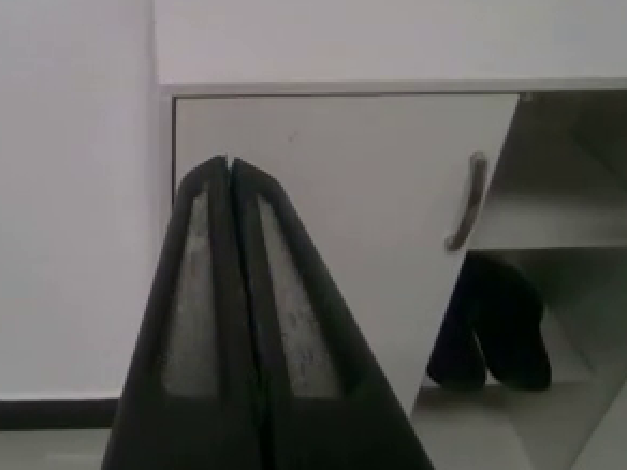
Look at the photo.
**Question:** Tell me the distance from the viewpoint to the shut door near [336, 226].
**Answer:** roughly 20 inches

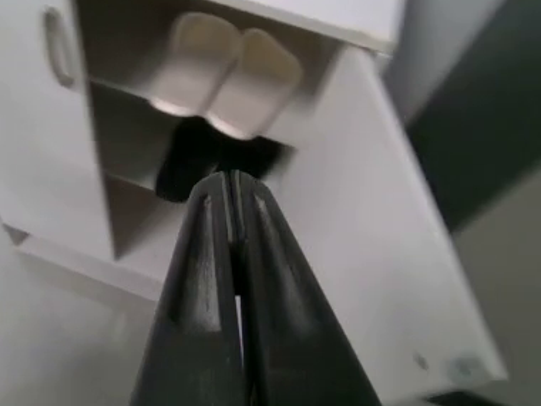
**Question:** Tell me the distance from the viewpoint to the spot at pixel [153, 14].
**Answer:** roughly 24 inches

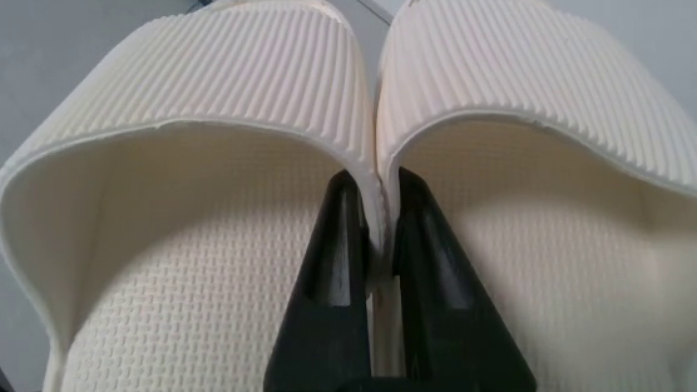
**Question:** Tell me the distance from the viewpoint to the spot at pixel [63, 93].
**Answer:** roughly 46 inches

